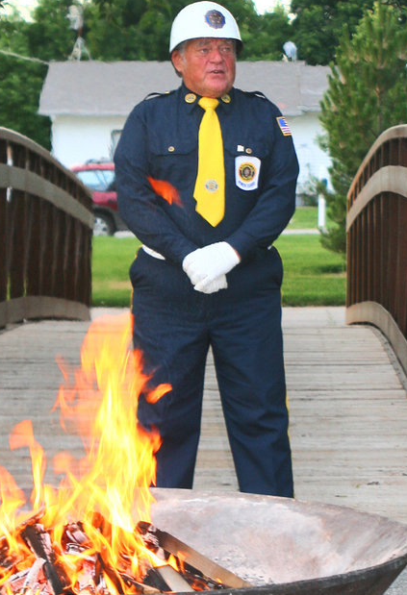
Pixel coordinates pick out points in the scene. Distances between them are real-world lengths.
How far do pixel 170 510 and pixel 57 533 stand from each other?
0.58 metres

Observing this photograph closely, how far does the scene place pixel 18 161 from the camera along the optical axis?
10792mm

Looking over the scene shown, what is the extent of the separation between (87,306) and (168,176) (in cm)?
1070

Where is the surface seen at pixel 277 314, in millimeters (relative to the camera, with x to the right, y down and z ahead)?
(235, 55, 4586)

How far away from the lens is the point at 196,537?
3487 mm

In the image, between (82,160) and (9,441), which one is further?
(82,160)

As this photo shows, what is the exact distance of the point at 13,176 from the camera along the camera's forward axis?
393 inches

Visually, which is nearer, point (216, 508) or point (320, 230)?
point (216, 508)

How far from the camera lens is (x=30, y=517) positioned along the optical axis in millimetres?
3218

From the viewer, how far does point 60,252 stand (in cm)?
1334

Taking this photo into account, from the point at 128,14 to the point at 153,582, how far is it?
174ft

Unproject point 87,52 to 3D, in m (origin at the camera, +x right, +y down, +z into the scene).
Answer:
(-4.45, -9.37, 54.85)

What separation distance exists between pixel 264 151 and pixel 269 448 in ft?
3.07

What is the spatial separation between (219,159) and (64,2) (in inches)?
2044

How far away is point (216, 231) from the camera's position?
4503 mm

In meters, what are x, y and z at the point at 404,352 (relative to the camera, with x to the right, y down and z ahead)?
(1.12, 0.31, 8.10)

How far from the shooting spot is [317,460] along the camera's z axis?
20.1 feet

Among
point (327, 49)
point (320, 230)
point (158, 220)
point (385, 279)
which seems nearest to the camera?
point (158, 220)

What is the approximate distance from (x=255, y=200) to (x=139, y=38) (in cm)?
5029

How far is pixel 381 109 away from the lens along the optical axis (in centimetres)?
1941

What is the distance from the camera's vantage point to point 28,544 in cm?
300

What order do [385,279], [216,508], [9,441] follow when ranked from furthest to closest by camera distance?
[385,279] → [9,441] → [216,508]

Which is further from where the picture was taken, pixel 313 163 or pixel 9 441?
pixel 313 163
